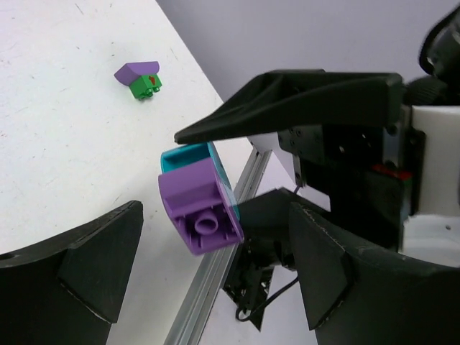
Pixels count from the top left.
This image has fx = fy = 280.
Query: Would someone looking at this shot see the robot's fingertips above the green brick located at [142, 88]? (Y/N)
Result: N.
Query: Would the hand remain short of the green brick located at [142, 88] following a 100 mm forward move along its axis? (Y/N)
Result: Y
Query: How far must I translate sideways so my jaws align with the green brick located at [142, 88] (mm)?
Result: My estimate is 112 mm left.
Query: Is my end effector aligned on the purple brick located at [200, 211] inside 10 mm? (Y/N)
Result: N
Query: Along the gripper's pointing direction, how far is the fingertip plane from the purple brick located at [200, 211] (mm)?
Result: Looks like 10 mm.
